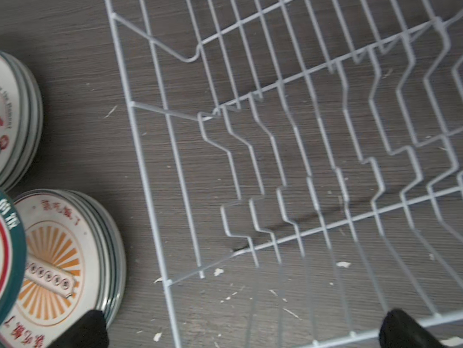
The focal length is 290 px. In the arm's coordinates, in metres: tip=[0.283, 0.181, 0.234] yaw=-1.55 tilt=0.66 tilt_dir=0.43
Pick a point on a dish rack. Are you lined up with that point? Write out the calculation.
Dish rack: at (391, 142)
Where the gripper would land if it went straight down: (313, 239)
Offset right in the image: about 0.081 m
Offset up in the image: about 0.093 m
Image right, in the arm's axes = (cos(yaw), sin(yaw)) = (cos(-1.55), sin(-1.55)) = (0.021, -1.000)
Image up, in the arm's axes = (-sin(yaw), cos(yaw)) = (1.000, 0.021)
Move = offset right * image right + offset up * image up = 0.081 * (0.021, -1.000) + 0.093 * (1.000, 0.021) = (0.095, -0.079) m
New position = tip + move = (0.283, 0.181) + (0.095, -0.079) = (0.378, 0.102) m
Length of the move = sqrt(0.095^2 + (-0.079)^2) = 0.124 m
Lined up (within 0.02 m)? 0.124 >= 0.02, so no
